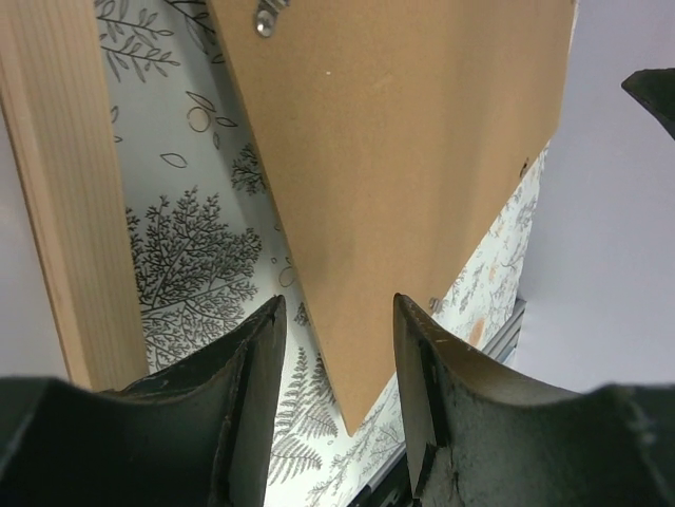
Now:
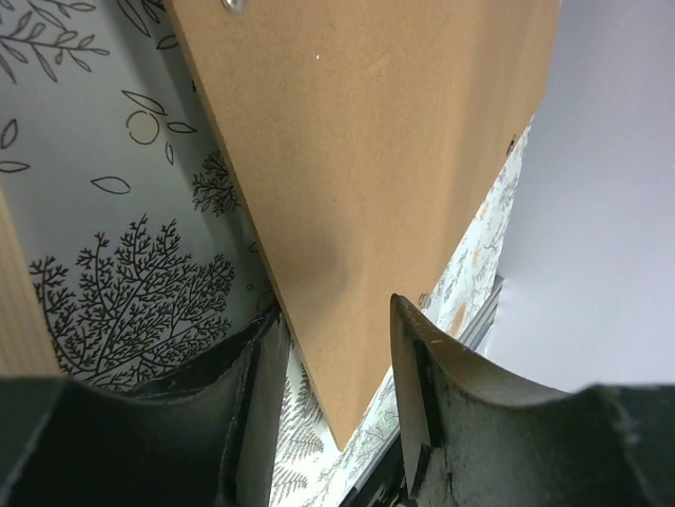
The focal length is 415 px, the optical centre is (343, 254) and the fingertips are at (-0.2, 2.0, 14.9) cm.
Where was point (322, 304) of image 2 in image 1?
[332, 284]
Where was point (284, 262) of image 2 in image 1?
[302, 238]
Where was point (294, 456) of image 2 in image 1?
[309, 432]
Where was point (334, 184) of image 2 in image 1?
[343, 178]
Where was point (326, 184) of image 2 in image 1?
[335, 176]
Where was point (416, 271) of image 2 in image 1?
[424, 273]
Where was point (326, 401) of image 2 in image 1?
[336, 380]
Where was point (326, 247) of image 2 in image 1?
[335, 234]
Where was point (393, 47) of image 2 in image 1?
[395, 69]
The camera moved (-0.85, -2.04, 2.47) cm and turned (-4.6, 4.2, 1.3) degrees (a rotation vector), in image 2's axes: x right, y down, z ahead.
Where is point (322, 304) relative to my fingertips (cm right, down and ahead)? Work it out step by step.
In image 1: (332, 284)
Lens distortion: small
Without the rotation = (332, 284) rotated by (4.6, -4.2, -1.3) degrees = (302, 251)
Shift in y = 251 - 304 = -53 px
Pixels from centre = 251 - 254 = -3 px
Depth = (focal length · move down - pixels from centre · move ahead) / shift = (415 · (-2.04) - (-3) · 2.47) / (-53) = (-846.6 - (-7.41)) / (-53) = -839.19 / (-53) = 15.8 cm
Right of the camera = (x - centre x) · depth / focal length = (322 - 343) · 15.8 / 415 = -0.8 cm
Down from the camera = (y - centre y) · depth / focal length = (304 - 254) · 15.8 / 415 = 1.9 cm
From the fingertips = (right, down, depth) - fingertips = (-0.8, 1.9, 15.8) - (-0.2, 2.0, 14.9) = (-0.6, -0.1, 0.9) cm
Between the fingers? maybe
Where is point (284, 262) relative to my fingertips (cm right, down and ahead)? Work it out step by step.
In image 1: (302, 238)
Lens distortion: small
Without the rotation = (302, 238) rotated by (4.6, -4.2, -1.3) degrees = (270, 205)
Shift in y = 205 - 262 = -57 px
Pixels from centre = 205 - 254 = -49 px
Depth = (focal length · move down - pixels from centre · move ahead) / shift = (415 · (-2.04) - (-49) · 2.47) / (-57) = (-846.6 - (-121.03)) / (-57) = -725.57 / (-57) = 12.7 cm
Right of the camera = (x - centre x) · depth / focal length = (284 - 343) · 12.7 / 415 = -1.8 cm
Down from the camera = (y - centre y) · depth / focal length = (262 - 254) · 12.7 / 415 = 0.2 cm
From the fingertips = (right, down, depth) - fingertips = (-1.8, 0.2, 12.7) - (-0.2, 2.0, 14.9) = (-1.6, -1.8, -2.2) cm
Between the fingers? no
